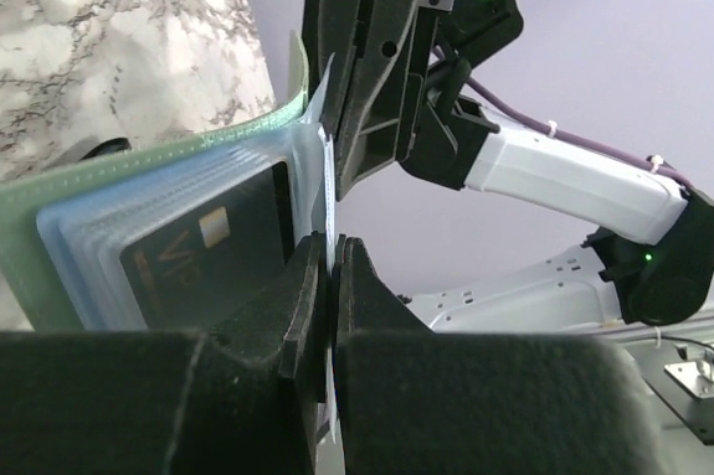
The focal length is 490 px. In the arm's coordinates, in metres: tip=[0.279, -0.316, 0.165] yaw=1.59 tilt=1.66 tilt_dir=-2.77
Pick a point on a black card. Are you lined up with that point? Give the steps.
Black card: at (207, 261)
Spot straight below the gripper: (273, 259)
Error right in the picture ≈ -0.013 m
Error up in the picture ≈ -0.014 m
Picture right, in the arm's axes = (cos(yaw), sin(yaw)) = (cos(1.59), sin(1.59)) = (-0.019, 1.000)
Picture up, in the arm's axes = (-sin(yaw), cos(yaw)) = (-1.000, -0.019)
Move = error right × picture right + error up × picture up = -0.013 × (-0.019, 1.000) + (-0.014) × (-1.000, -0.019) = (0.014, -0.013) m
New position = tip + move = (0.279, -0.316) + (0.014, -0.013) = (0.293, -0.329) m
Length of the move = √(0.014² + (-0.013)²) = 0.019 m
Lined up (within 0.02 m)? 0.019 < 0.02, so yes
